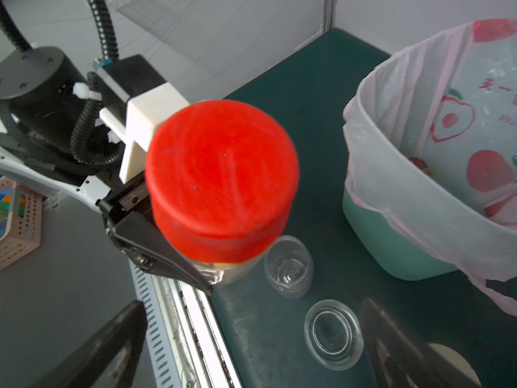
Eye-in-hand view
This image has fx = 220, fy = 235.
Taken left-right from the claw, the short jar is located 5.3 in right.
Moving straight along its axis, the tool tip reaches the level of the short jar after 6.2 in.
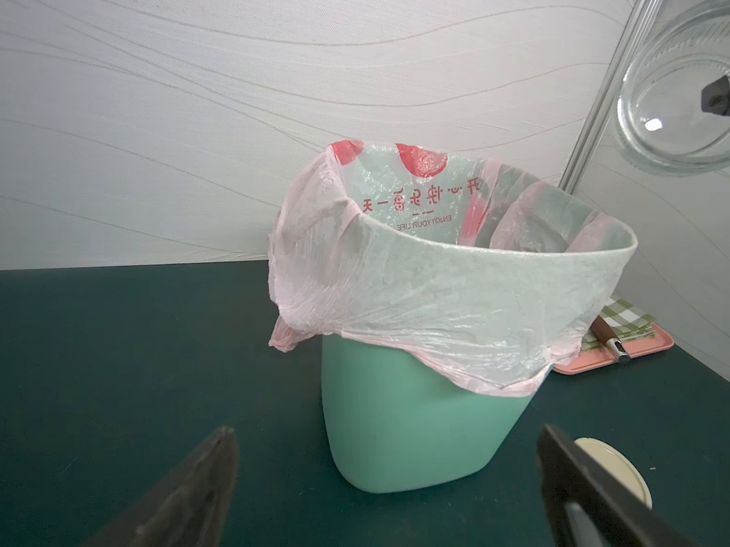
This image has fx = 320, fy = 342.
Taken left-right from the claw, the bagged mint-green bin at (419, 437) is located 1.0 in right.
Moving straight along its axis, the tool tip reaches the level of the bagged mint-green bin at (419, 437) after 4.0 in.
